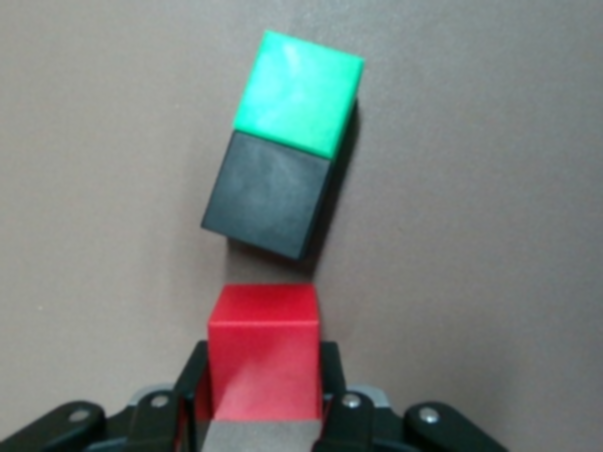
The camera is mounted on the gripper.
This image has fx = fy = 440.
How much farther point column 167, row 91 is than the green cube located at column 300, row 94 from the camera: 38 millimeters.
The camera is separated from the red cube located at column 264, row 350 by 137 millimeters.
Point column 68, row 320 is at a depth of 190 millimeters.
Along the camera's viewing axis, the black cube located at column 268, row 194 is 153 millimeters out.
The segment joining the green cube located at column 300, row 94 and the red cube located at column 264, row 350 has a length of 87 millimeters.
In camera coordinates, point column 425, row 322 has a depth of 177 millimeters.
